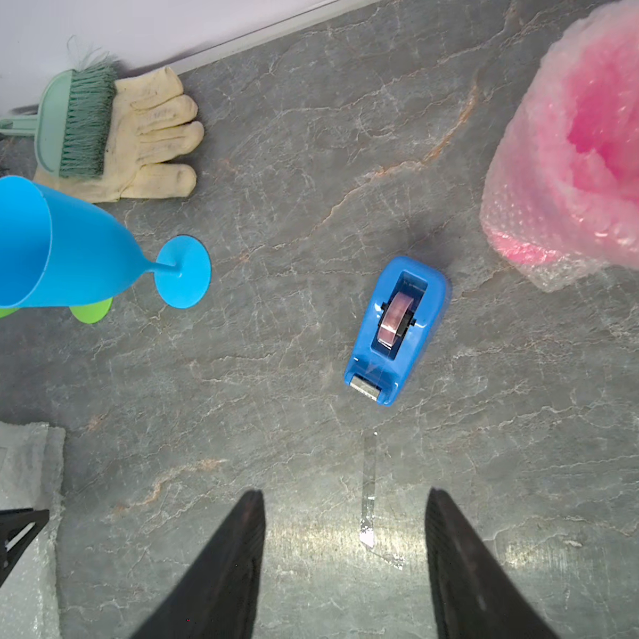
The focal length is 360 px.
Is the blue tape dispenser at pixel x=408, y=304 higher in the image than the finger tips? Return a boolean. True
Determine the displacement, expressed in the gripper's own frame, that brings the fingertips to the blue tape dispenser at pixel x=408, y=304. Right: 5.0 centimeters; down: 3.4 centimeters; forward: 19.1 centimeters
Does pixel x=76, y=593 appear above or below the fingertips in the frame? Below
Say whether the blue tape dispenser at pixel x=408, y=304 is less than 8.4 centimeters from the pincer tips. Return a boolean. False
